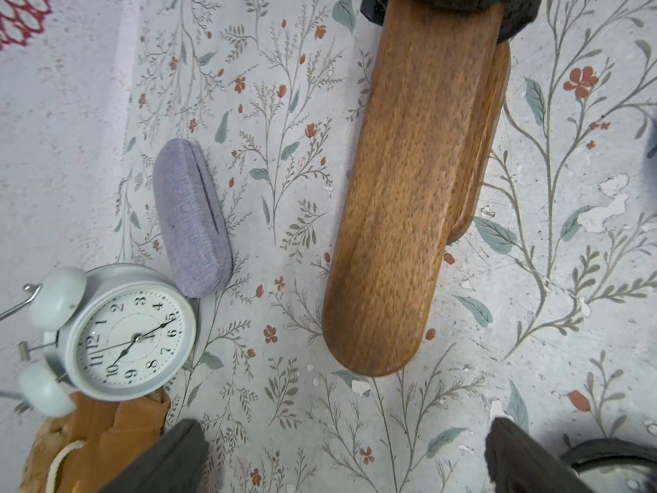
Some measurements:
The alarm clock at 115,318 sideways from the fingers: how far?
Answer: 19.5 centimeters to the left.
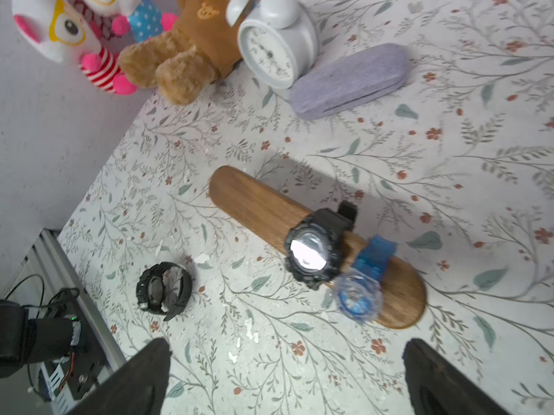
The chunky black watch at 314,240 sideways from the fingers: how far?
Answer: 2.1 centimeters to the right.
